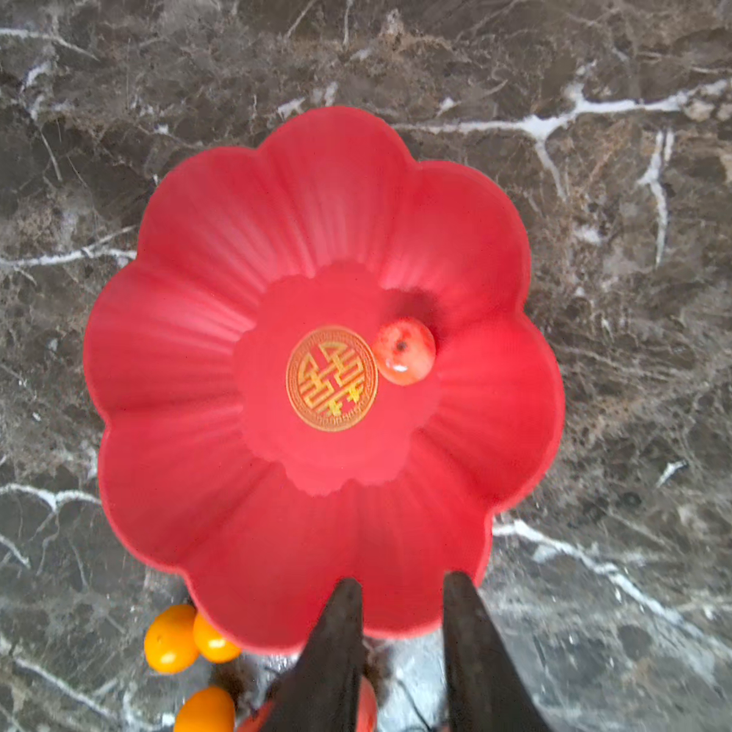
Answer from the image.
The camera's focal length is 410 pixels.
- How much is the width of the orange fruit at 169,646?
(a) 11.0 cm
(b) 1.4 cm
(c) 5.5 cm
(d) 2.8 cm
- d
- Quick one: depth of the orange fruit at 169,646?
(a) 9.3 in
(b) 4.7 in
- a
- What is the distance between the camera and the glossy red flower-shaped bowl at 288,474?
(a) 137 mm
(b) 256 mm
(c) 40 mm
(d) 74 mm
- b
